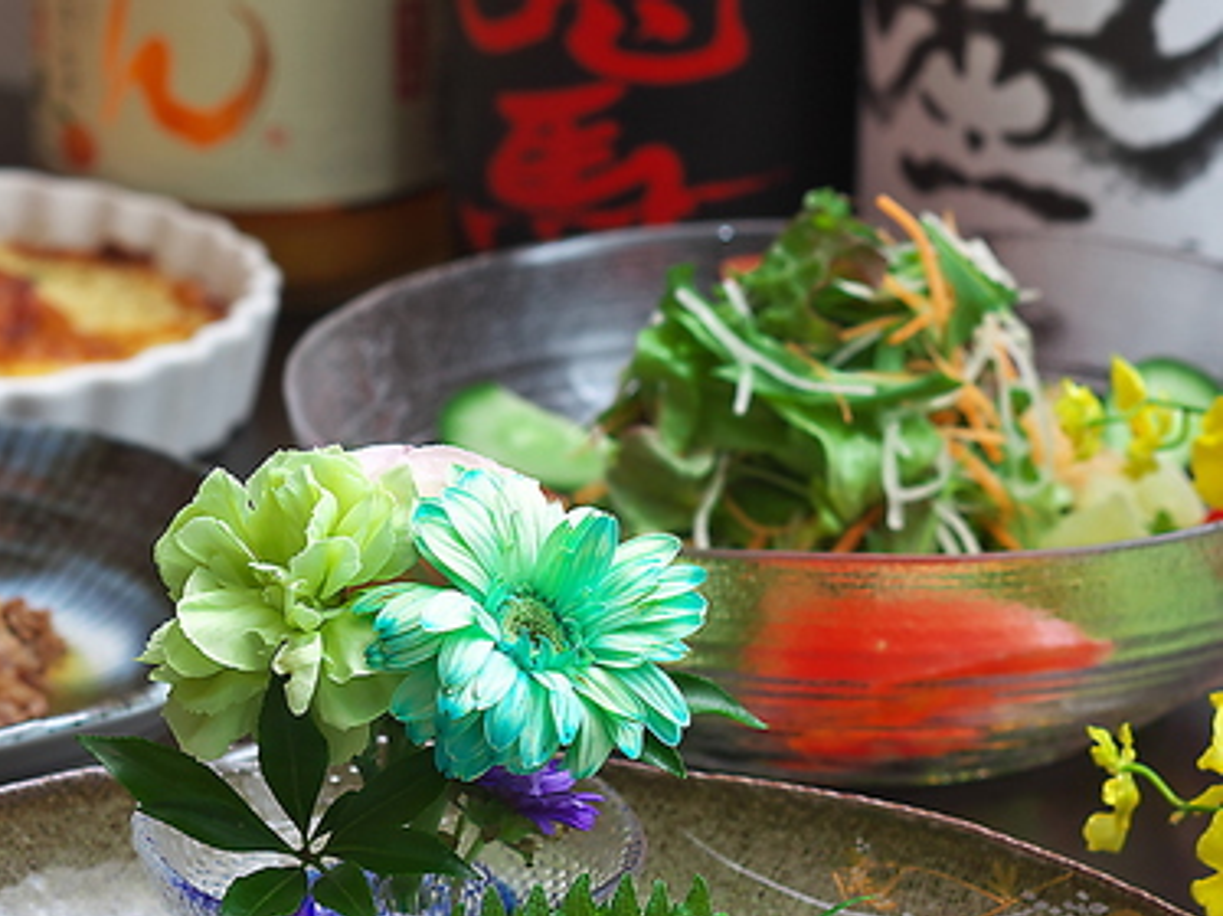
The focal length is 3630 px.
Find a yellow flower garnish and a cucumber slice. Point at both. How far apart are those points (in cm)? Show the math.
Yellow flower garnish: pixel (1113, 790), depth ≈ 54.8 cm
Cucumber slice: pixel (524, 436), depth ≈ 78.8 cm
Difference in the image plane ≈ 11.3 cm
Depth difference = 78.8 - 54.8 = 24.0 cm
Distance = √(difference in the image plane² + depth difference²) = √(11.3² + 24.0²) = 26.5 cm
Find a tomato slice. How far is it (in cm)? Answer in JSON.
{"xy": [904, 669], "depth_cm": 66.1}
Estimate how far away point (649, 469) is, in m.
0.720
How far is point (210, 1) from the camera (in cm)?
96.1
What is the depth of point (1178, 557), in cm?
65.6
